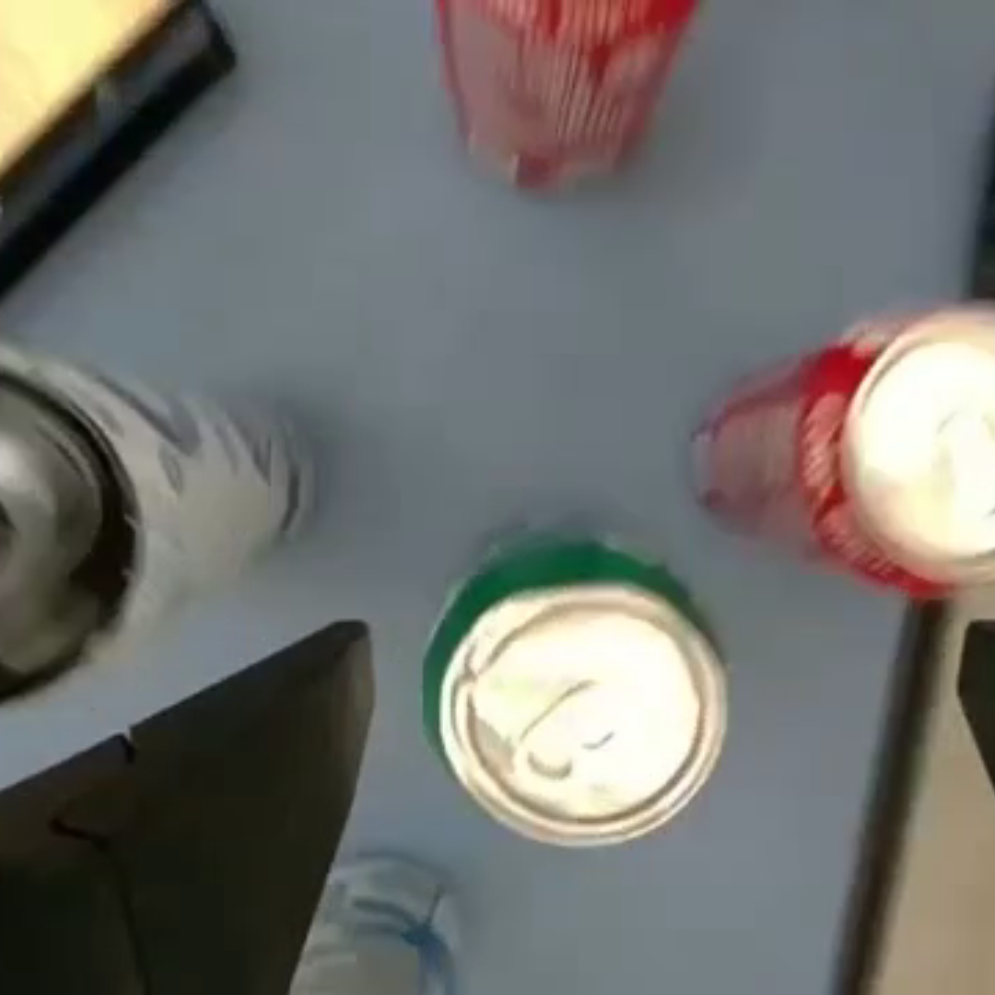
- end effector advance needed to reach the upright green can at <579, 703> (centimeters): 5.2
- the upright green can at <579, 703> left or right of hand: left
